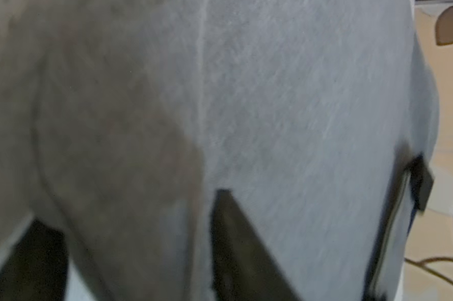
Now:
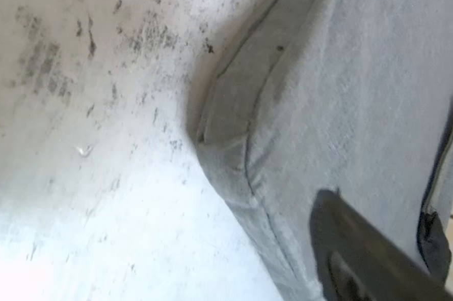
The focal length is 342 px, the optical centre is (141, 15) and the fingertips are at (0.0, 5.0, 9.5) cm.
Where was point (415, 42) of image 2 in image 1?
[345, 49]
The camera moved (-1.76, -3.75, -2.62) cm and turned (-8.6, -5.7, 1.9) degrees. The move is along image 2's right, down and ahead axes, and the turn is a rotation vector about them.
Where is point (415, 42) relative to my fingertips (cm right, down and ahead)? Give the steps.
In image 1: (345, 49)
Lens distortion: small
With the camera's turn undone = (345, 49) rotated by (8.6, 5.7, -1.9) degrees = (394, -10)
Shift in y = -10 − 42 = -52 px
Pixels from centre = -10 − 15 = -25 px
Depth = (focal length × move down − pixels from centre × move ahead) / shift = (342 × (-3.75) − (-25) × (-2.62)) / (-52) = (-1282.5 − 65.5) / (-52) = -1348 / (-52) = 25.9 cm
Right of the camera ≈ 20.8 cm
Down from the camera ≈ 1.9 cm
From the fingertips = (right, down, depth) − fingertips = (20.8, 1.9, 25.9) − (0.0, 5.0, 9.5) = (20.8, -3.1, 16.4) cm
Between the fingers? no
